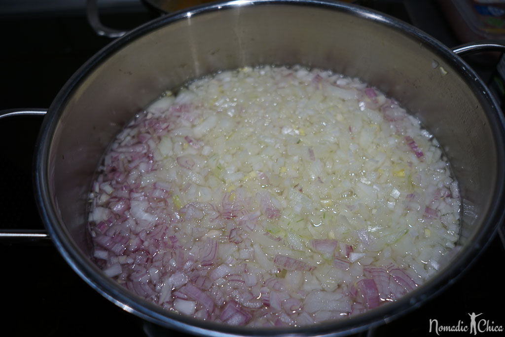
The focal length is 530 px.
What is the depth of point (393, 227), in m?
0.309
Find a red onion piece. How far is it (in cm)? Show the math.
Pixel: (292, 264)
Endpoints: (273, 259), (314, 269)
Apparent size = √((314 − 273)² + (269 − 259)²) = 42 px
Physical size ≈ 2.3 cm
Depth = focal length × physical size / apparent size = 530 × 2.3 / 42 = 29.0 cm
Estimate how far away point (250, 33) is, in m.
0.377
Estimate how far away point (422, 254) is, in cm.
29.9
